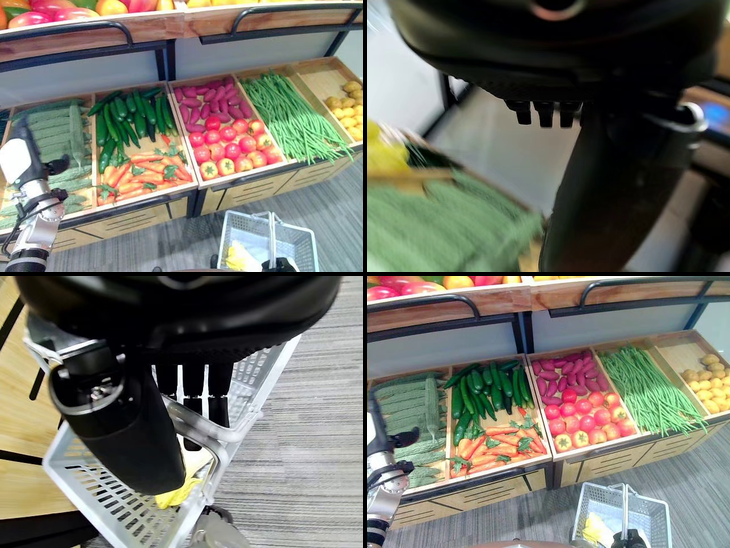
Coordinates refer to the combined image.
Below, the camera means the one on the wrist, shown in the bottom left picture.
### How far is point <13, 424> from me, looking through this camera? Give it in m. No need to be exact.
In camera coordinates, point <13, 424> has a depth of 0.34 metres.

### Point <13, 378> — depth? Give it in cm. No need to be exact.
The z-distance from the camera to point <13, 378> is 34 centimetres.

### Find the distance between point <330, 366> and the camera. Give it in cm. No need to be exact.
Point <330, 366> has a depth from the camera of 65 centimetres.

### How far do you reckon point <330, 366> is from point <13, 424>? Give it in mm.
Point <330, 366> and point <13, 424> sit about 976 millimetres from each other.

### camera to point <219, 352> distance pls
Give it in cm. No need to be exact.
The depth of point <219, 352> is 6 centimetres.

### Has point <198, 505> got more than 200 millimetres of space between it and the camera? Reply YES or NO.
YES.

